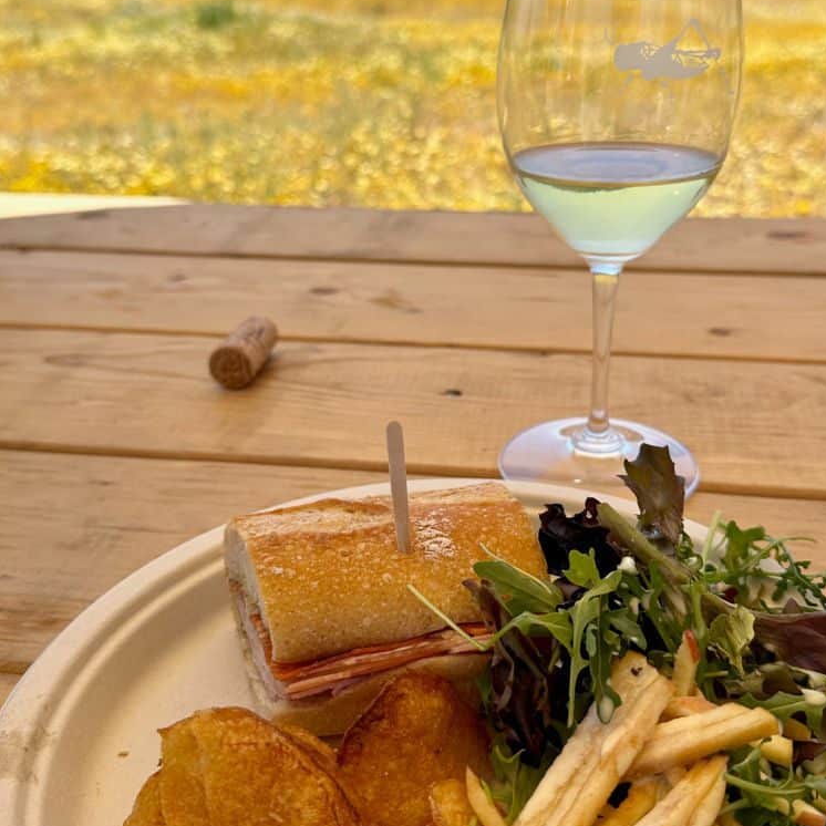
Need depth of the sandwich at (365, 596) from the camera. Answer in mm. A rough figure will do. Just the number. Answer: 516
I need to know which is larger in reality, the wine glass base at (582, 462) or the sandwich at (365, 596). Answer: sandwich
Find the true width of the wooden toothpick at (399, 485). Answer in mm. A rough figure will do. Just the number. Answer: 5
